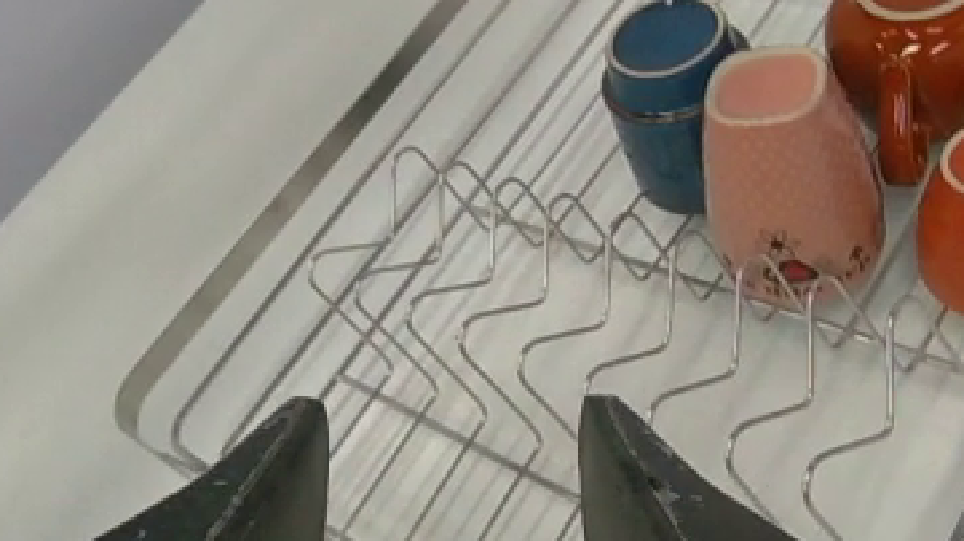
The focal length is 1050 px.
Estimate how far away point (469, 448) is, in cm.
46.8
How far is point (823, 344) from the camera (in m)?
0.431
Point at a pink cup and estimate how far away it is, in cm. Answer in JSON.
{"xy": [791, 175], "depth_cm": 37.9}
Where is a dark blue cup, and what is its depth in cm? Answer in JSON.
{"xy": [660, 145], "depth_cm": 44.4}
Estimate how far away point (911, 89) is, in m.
0.419
